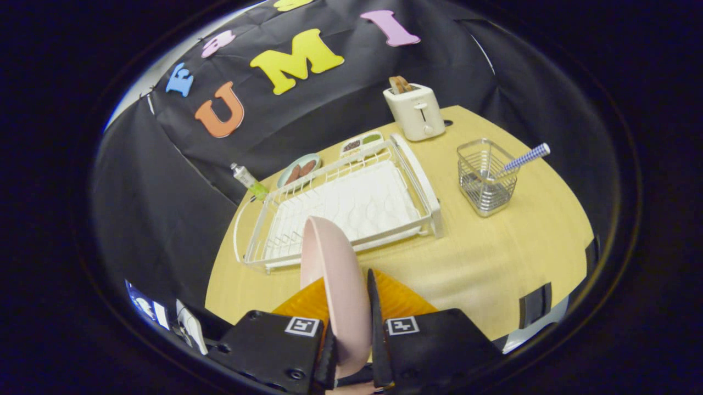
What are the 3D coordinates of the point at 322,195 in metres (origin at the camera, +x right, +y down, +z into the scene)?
(-0.092, -0.021, 0.474)

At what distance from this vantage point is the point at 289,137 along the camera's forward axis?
73.9 cm

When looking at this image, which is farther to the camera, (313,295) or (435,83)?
(435,83)

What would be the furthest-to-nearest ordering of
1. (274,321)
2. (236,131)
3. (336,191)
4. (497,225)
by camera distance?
(236,131) > (336,191) > (497,225) > (274,321)

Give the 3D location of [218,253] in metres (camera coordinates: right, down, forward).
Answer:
(-0.683, 0.292, 0.639)

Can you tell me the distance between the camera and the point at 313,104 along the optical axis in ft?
2.047

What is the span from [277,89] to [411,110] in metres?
0.577

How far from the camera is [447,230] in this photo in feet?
0.890

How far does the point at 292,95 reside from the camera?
57.9cm

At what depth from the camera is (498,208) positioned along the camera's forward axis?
0.225 meters

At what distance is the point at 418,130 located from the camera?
43.0cm

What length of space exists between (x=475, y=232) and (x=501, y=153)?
0.253 metres

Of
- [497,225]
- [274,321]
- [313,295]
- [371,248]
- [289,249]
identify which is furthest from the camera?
[289,249]

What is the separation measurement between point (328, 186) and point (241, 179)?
38.8 centimetres

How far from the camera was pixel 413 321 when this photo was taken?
0.205 feet

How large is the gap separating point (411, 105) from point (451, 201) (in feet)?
0.955

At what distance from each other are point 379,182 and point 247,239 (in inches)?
20.65

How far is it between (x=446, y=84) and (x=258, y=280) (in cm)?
109.0

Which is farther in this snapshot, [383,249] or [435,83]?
[435,83]

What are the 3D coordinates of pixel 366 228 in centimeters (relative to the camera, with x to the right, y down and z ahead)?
(1.8, 5.8, 33.1)

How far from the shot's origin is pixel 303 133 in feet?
2.393

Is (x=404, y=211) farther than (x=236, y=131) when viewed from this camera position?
No

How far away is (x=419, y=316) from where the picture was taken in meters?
0.066
